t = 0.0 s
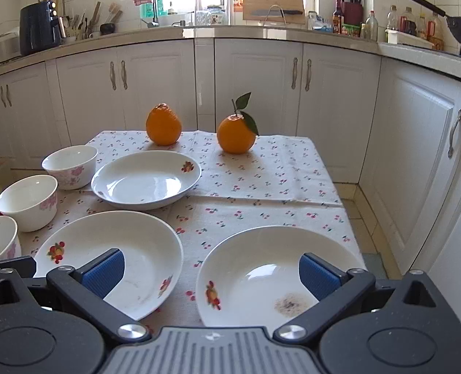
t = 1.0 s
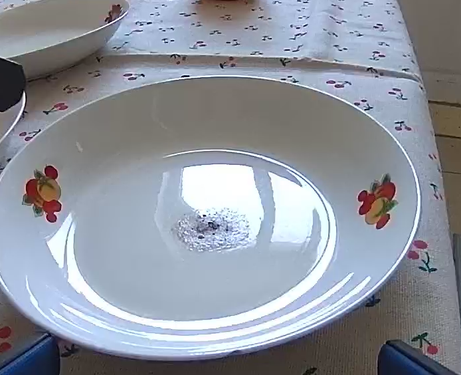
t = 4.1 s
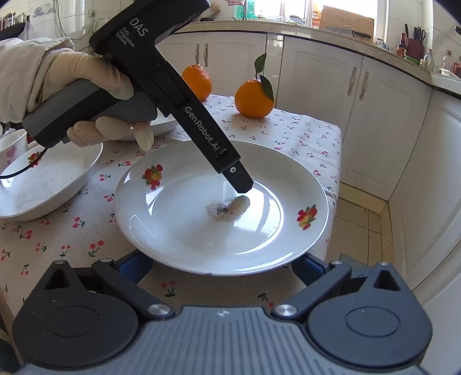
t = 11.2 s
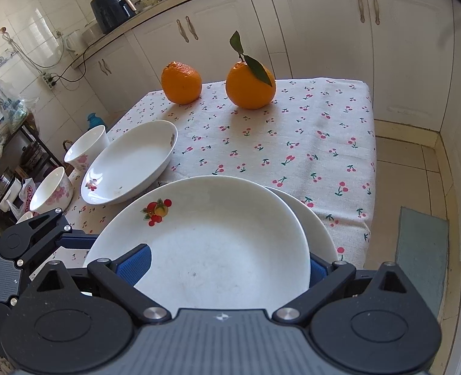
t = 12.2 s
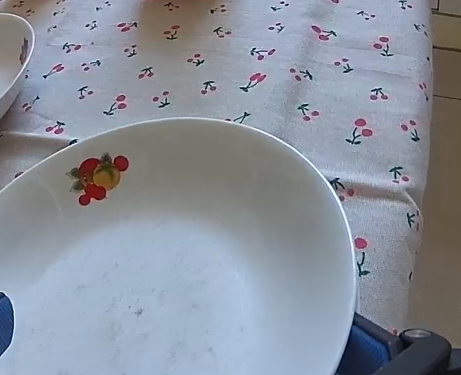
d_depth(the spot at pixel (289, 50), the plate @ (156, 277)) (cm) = 11
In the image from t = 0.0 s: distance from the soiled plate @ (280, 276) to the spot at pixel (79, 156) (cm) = 42
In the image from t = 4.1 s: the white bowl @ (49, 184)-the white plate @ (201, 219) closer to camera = white plate
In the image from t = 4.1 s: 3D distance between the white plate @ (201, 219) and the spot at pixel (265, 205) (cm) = 5
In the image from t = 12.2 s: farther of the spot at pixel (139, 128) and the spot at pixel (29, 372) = spot at pixel (139, 128)
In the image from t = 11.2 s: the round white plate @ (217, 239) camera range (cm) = 16
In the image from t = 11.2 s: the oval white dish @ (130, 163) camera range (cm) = 36
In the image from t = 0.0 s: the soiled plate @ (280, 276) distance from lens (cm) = 29
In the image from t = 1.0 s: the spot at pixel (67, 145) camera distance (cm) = 24
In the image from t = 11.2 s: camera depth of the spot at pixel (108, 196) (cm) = 31
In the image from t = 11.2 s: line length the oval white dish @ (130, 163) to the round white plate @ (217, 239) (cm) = 27
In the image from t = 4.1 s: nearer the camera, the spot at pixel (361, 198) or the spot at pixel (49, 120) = spot at pixel (49, 120)
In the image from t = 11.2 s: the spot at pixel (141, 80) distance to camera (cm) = 132
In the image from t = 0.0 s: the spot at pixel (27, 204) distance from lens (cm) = 36
